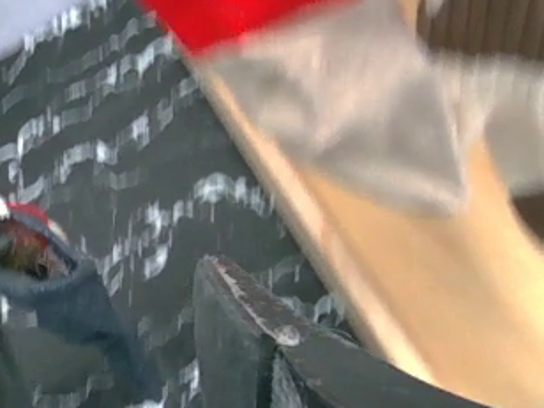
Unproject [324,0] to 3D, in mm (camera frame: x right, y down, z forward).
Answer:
(15, -62, 240)

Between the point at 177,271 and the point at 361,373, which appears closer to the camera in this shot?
the point at 361,373

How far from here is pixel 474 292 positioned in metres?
0.573

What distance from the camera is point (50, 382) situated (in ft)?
1.886

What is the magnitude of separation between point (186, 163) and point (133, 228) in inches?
2.81

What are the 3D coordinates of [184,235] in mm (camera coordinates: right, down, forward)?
(-71, 25, 613)

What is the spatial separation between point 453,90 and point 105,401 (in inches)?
14.69

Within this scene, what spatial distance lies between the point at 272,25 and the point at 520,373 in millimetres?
382

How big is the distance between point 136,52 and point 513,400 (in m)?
0.414

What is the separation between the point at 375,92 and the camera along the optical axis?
28.2 centimetres

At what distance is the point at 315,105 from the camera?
0.266m

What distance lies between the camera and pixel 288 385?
0.279ft

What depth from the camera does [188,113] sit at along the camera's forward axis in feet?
2.182

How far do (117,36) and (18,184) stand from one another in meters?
0.173

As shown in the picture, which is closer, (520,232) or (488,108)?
(488,108)

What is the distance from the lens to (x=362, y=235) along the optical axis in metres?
0.597

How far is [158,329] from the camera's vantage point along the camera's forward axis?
0.585 meters

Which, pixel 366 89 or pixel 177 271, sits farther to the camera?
pixel 177 271

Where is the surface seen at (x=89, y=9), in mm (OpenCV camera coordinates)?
(-179, -191, 730)

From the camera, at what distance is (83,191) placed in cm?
64.3

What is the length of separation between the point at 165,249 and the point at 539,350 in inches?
10.54

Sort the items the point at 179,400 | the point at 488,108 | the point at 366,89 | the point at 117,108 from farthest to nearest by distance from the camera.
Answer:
the point at 117,108 > the point at 179,400 > the point at 488,108 > the point at 366,89

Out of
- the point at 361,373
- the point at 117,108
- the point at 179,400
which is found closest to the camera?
the point at 361,373
